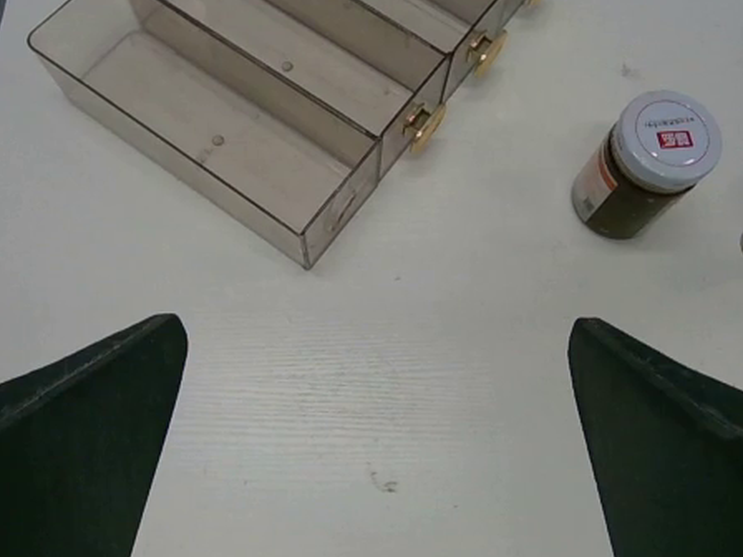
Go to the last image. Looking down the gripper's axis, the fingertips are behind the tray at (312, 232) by 6.7 inches.
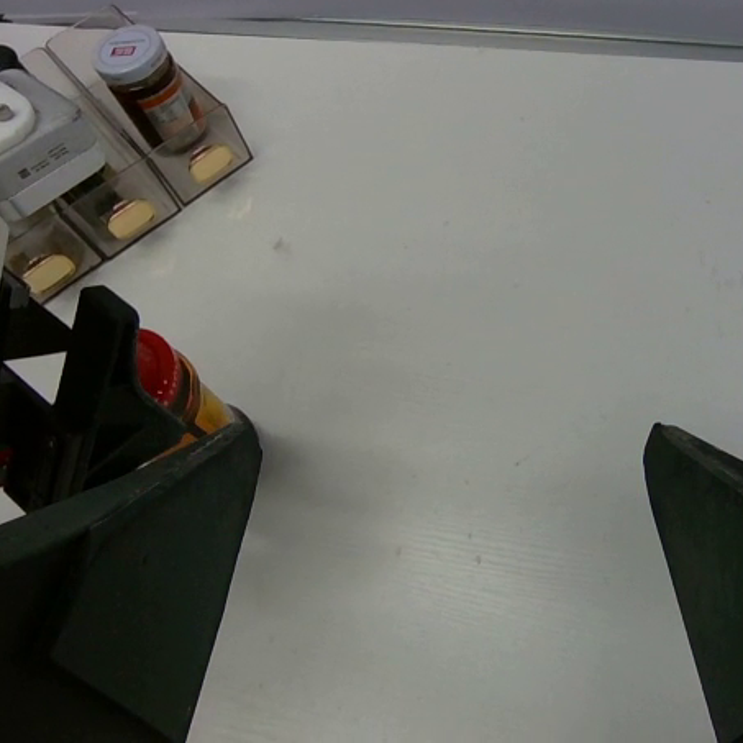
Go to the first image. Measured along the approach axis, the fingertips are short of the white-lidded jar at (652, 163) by 7.4 inches.
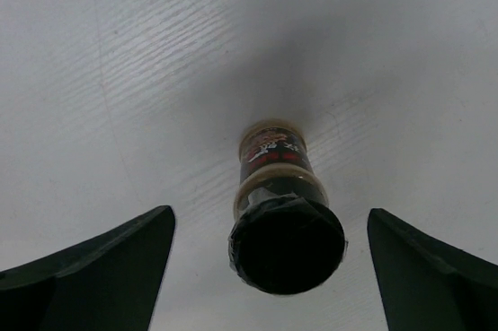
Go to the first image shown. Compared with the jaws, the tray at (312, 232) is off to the left.
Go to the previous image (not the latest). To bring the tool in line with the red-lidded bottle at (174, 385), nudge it left.
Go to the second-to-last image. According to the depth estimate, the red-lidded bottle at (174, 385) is 13.7 inches from the camera.
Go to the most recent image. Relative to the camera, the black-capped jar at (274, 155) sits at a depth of 6.2 inches.
